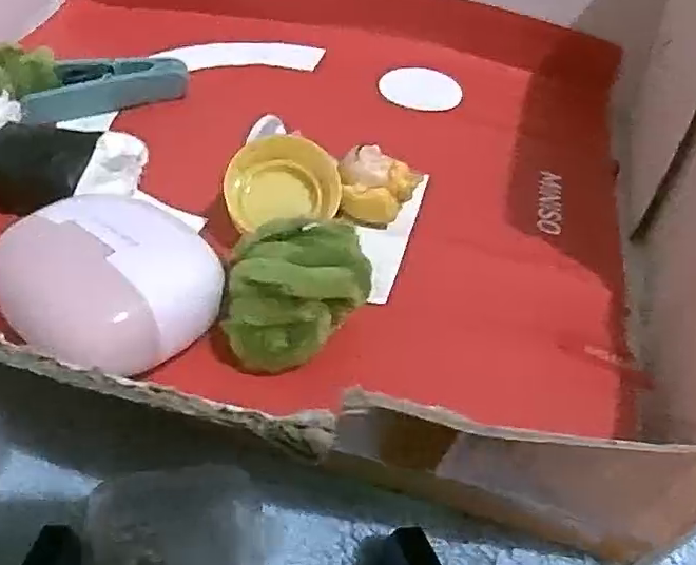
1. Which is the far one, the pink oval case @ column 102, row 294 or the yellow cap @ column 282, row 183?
The yellow cap
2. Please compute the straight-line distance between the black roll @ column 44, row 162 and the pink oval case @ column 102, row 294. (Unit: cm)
Approx. 6.1 centimeters
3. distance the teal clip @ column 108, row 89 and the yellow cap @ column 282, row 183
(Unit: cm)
Approx. 7.7 centimeters
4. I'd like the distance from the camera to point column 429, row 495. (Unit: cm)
Approx. 12.0 centimeters
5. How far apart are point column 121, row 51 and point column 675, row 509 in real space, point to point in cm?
Approx. 23.3 centimeters
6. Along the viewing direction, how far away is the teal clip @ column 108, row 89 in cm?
Approx. 19.7 centimeters
